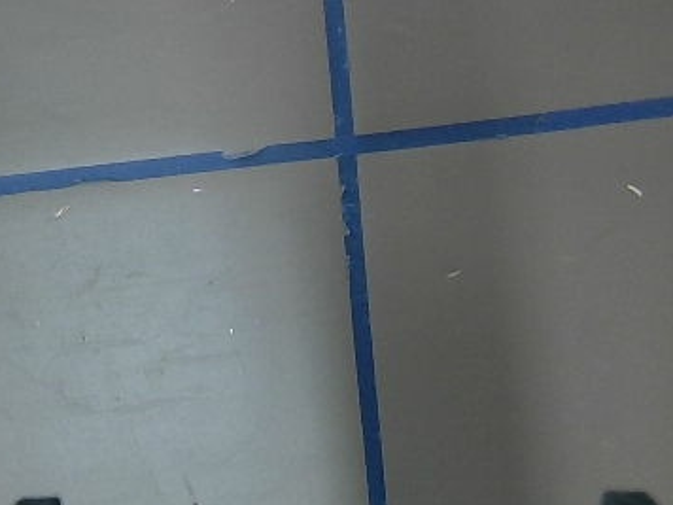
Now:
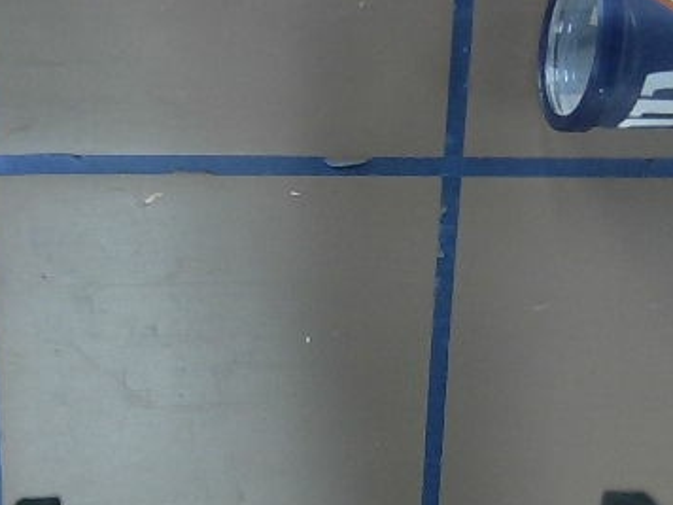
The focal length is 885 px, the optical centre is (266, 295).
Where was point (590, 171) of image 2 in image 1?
[484, 133]
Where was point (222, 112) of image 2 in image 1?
[115, 121]
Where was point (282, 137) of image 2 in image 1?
[177, 137]
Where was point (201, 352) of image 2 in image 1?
[130, 354]
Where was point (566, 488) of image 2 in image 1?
[508, 450]
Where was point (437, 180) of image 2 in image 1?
[332, 161]
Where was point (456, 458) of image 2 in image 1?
[394, 431]
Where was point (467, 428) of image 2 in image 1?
[400, 400]
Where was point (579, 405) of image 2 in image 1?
[509, 366]
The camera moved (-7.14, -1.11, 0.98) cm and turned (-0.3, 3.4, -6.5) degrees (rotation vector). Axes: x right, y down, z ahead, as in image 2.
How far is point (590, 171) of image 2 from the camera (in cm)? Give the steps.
Same point in image 1: (484, 133)
Lens distortion: small
Corrected for the turn = (484, 133) rotated by (0.3, -3.4, 6.5) degrees = (446, 153)
Disparity in x = 446 - 590 = -144 px
Pixels from centre = 446 - 266 = 180 px
Depth = (focal length * move right - pixels from centre * move ahead) / disparity = (885 * (-7.14) - 180 * 0.98) / (-144) = (-6318.9 - 176.4) / (-144) = -6495.3 / (-144) = 45.1 cm
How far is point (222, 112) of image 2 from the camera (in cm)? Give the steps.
Same point in image 1: (115, 121)
Lens distortion: small
Corrected for the turn = (115, 121) rotated by (0.3, -3.4, 6.5) degrees = (82, 95)
Disparity in x = 82 - 222 = -140 px
Pixels from centre = 82 - 266 = -184 px
Depth = (focal length * move right - pixels from centre * move ahead) / disparity = (885 * (-7.14) - (-184) * 0.98) / (-140) = (-6318.9 - (-180.32)) / (-140) = -6138.58 / (-140) = 43.8 cm
